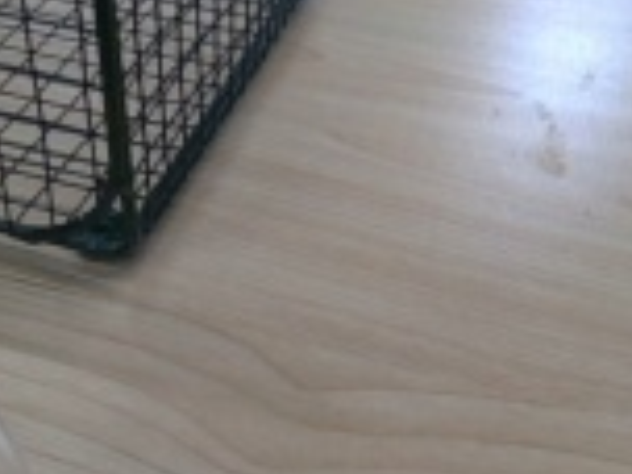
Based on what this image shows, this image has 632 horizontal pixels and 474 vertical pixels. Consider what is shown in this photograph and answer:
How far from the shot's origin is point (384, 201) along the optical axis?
274 mm

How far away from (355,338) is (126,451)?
0.215ft

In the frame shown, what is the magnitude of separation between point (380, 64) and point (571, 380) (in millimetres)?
157

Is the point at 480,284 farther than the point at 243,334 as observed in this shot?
Yes

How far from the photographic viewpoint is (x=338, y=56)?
34.4 cm

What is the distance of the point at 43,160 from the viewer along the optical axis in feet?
0.89

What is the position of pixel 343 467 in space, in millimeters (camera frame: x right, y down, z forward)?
(6, 51, 195)

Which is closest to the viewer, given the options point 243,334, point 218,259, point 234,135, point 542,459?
point 542,459

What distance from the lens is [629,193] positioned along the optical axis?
290mm

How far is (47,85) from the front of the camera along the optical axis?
1.001 ft

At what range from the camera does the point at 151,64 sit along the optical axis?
1.051 ft

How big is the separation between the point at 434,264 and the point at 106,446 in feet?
0.35

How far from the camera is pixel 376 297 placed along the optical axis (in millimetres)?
241

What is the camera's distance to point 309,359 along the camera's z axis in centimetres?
22.1

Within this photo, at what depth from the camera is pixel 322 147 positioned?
295 mm

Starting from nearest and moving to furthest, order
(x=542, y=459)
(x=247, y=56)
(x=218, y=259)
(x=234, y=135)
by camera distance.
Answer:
(x=542, y=459)
(x=218, y=259)
(x=234, y=135)
(x=247, y=56)

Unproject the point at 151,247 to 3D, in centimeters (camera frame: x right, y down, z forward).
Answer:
(-4.6, 0.3, 24.8)

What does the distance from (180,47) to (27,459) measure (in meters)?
0.17

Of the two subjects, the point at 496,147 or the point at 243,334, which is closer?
the point at 243,334

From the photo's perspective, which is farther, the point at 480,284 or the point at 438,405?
the point at 480,284

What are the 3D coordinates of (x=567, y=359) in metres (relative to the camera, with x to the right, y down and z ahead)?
(0.063, 0.031, 0.230)

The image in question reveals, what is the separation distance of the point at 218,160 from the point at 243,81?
41 millimetres

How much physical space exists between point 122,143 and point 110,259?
4.2 centimetres
